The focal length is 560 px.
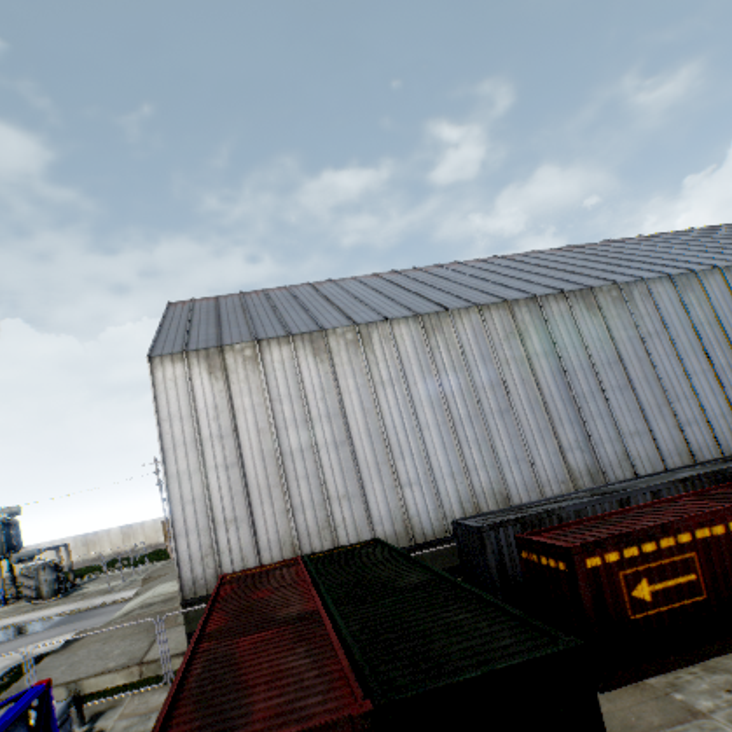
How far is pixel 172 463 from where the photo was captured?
69.2 ft

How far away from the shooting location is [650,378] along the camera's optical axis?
25423mm

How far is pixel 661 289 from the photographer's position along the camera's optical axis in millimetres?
27567

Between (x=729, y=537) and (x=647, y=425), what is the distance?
12967 mm

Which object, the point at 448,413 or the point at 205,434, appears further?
the point at 448,413

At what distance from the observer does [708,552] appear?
12.0 meters

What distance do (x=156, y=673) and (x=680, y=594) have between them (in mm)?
15974

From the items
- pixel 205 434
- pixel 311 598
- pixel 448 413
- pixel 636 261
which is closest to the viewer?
pixel 311 598

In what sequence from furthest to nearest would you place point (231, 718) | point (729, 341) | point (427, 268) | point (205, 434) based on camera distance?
1. point (427, 268)
2. point (729, 341)
3. point (205, 434)
4. point (231, 718)

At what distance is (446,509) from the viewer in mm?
21718

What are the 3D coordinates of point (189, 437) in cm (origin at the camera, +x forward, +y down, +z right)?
(2158, 285, -688)

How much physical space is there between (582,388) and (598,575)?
14.5 metres

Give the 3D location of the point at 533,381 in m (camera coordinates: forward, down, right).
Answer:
(24.57, 0.77, 7.34)

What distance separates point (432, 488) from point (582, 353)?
9.62 meters

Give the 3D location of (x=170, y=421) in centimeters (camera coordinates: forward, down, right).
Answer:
(2174, 225, -767)

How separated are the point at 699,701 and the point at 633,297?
67.8 ft

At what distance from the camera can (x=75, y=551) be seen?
60.7 metres

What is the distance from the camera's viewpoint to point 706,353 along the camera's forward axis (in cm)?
2624

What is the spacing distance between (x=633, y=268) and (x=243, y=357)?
2104 cm

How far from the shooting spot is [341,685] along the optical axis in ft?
22.5

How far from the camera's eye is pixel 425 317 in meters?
25.2

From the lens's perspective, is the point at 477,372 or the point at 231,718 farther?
the point at 477,372

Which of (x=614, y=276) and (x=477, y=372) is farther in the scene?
(x=614, y=276)
